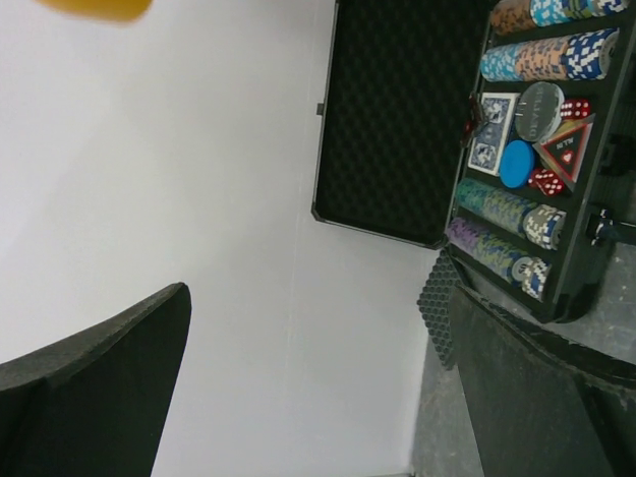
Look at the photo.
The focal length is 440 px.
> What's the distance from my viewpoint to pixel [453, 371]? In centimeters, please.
Pixel [453, 371] sits about 66.9 cm away.
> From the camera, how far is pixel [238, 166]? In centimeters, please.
67.6 cm or so.
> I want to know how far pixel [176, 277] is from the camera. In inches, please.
Approximately 27.1 in.
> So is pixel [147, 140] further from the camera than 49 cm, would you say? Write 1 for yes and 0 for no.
1
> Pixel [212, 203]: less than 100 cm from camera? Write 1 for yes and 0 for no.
1
